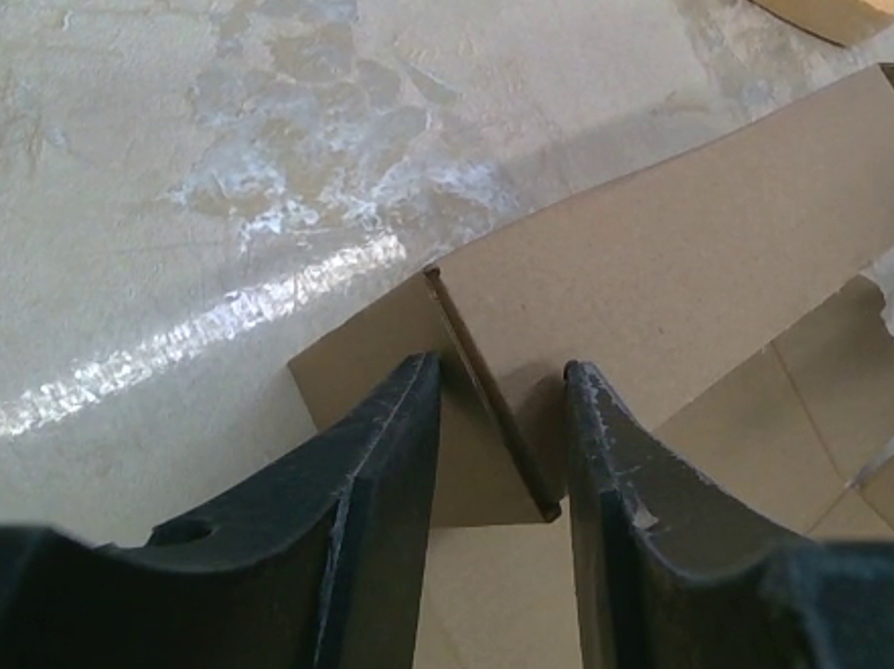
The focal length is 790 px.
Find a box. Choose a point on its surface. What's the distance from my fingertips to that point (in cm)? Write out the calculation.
Where the fingertips would meet: at (500, 376), depth ≈ 14.8 cm
Box: at (667, 270), depth ≈ 17.1 cm
Forward = object depth − fingertip depth = 17.1 − 14.8 = 2.3 cm
Right of the fingertips ≈ 3.5 cm
Down from the fingertips ≈ -1.9 cm
Total distance = √(forward² + right² + down²) = √(2.3² + 3.5² + (-1.9)²) = 4.6 cm
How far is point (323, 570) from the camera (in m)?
0.07
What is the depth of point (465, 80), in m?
0.27
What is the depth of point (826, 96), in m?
0.23
